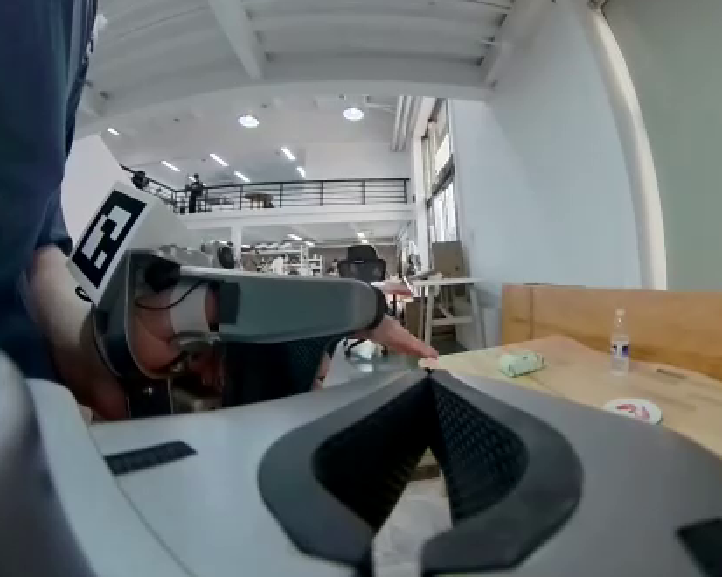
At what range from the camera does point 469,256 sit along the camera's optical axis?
9.359 feet

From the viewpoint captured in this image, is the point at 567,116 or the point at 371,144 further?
the point at 371,144

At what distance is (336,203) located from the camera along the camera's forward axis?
288.73 inches

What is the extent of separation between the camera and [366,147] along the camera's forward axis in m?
6.896

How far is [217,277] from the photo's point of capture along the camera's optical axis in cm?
13.4

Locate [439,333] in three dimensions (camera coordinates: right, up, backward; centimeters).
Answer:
(92.2, -55.7, -310.3)

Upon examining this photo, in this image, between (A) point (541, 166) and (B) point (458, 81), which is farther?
(B) point (458, 81)

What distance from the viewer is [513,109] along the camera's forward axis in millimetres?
1466

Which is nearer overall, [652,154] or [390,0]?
[652,154]

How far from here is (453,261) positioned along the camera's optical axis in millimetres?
2936

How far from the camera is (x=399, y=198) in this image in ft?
23.300

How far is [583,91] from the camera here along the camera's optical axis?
2.519 ft

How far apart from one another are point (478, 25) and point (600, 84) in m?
1.299

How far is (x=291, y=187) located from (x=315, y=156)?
3.704ft

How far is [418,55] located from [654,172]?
6.848 feet

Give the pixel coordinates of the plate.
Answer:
(635, 411)

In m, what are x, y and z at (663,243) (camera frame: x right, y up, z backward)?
(1.237, 0.138, -0.633)

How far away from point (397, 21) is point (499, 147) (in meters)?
1.323
